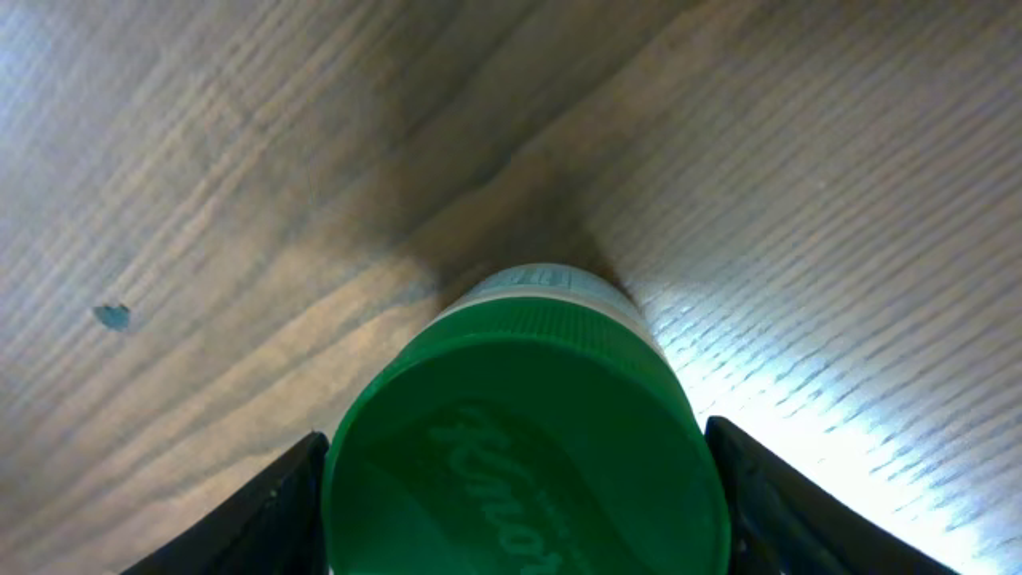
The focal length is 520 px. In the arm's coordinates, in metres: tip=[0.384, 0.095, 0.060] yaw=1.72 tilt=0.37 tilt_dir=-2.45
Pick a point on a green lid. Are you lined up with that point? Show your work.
Green lid: pixel (519, 463)
Where the gripper would land: (504, 475)
Gap right in the image: about 0.006 m
Gap up in the image: about 0.011 m
Image right, in the arm's axes = (cos(yaw), sin(yaw)) = (cos(1.72), sin(1.72)) = (-0.149, 0.989)
Image up, in the arm's axes = (-sin(yaw), cos(yaw)) = (-0.989, -0.149)
Move = gap right * image right + gap up * image up = 0.006 * (-0.149, 0.989) + 0.011 * (-0.989, -0.149) = (-0.012, 0.004) m
Goal = tip + move = (0.384, 0.095) + (-0.012, 0.004) = (0.372, 0.099) m
Length of the move = sqrt((-0.012)^2 + 0.004^2) = 0.013 m
Lined up (within 0.02 m)? 0.013 < 0.02, so yes
